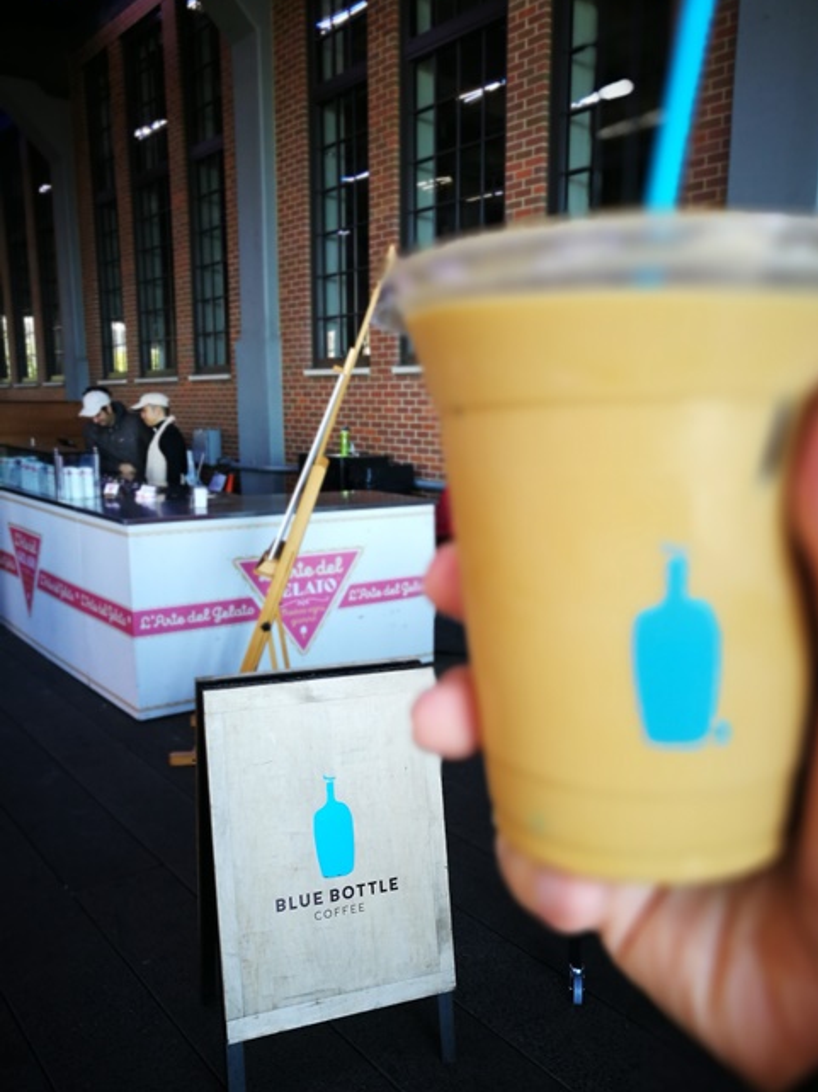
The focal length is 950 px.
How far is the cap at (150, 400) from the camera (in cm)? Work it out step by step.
Edge pixels: (131, 406), (169, 402)
Actual size ≈ 25.8 cm
Size in the image = √((169 − 131)² + (406 − 402)²) = 38 px
Distance from the camera = focal length × actual size ÷ size in the image = 950 × 25.8 ÷ 38 = 645.0 cm
